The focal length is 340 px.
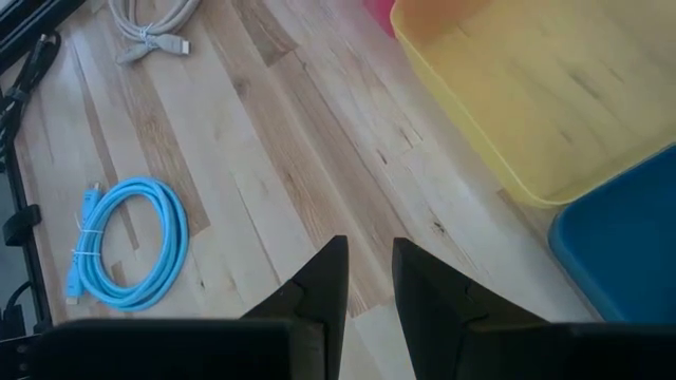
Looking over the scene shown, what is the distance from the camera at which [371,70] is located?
0.329 m

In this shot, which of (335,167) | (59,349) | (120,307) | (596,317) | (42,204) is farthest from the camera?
(42,204)

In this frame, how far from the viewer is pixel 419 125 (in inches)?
11.98

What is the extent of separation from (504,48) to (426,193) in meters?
0.143

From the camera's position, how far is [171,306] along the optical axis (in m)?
0.346

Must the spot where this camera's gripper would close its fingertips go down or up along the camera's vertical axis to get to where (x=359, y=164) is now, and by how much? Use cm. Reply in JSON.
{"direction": "up", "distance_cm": 4.5}

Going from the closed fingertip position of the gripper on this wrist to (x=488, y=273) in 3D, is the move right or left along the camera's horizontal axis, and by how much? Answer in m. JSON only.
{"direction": "right", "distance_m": 0.105}

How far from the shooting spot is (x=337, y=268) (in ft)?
0.269

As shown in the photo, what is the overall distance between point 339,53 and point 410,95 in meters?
0.088

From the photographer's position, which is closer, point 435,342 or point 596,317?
point 435,342

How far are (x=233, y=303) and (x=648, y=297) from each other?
0.322 metres

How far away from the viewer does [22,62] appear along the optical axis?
0.503 metres

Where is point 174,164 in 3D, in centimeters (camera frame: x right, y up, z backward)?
(-18.3, 3.2, -38.0)

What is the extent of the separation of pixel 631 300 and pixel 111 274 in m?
0.470

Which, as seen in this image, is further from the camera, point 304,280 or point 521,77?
point 521,77

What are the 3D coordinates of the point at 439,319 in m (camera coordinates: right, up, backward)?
(0.020, -0.025, -0.069)

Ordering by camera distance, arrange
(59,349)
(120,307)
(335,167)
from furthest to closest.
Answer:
(120,307) > (335,167) > (59,349)

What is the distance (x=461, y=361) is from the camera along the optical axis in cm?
6.1

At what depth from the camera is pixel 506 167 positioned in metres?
0.216

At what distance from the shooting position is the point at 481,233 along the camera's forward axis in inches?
10.72

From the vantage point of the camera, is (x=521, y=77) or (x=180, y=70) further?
(x=180, y=70)

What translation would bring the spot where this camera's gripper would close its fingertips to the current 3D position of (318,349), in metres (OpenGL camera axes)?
(-0.014, -0.005, 0.058)

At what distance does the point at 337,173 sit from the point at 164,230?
7.33 inches

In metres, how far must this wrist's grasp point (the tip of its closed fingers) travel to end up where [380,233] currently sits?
0.190

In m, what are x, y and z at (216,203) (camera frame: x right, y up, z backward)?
(-0.128, -0.011, -0.354)

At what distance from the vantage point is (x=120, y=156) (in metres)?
0.408

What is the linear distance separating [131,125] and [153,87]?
5.3 cm
